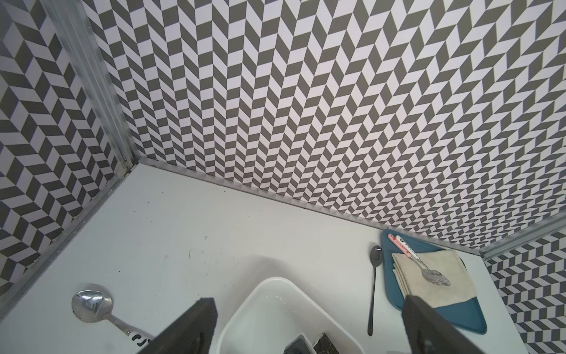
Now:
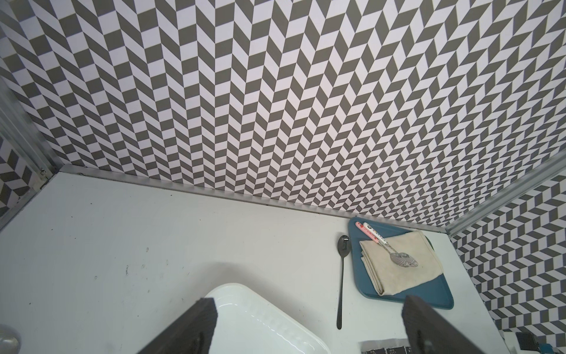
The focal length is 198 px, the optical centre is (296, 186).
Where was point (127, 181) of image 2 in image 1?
[188, 175]
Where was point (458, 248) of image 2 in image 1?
[492, 273]
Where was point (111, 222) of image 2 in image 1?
[174, 210]
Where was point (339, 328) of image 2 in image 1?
[370, 335]
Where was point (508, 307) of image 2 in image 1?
[547, 342]
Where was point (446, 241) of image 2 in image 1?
[480, 264]
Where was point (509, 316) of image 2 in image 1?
[547, 353]
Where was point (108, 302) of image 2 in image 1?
[172, 278]
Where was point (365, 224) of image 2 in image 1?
[398, 237]
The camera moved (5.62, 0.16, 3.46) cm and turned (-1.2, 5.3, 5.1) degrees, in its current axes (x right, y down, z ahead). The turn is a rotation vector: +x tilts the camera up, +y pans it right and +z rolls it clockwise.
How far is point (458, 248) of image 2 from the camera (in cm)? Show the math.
Match in image 1: (492, 273)
Lens distortion: small
Without the rotation = (492, 273) rotated by (1.2, -5.3, -5.1) degrees = (463, 246)
Disparity in x = 463 - 458 = 5 px, too small to triangulate
Estimated depth ≈ 76.8 cm
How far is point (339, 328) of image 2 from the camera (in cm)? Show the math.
Match in image 1: (370, 335)
Lens distortion: small, but non-square pixels can throw off triangulation
Estimated depth ≈ 41.9 cm
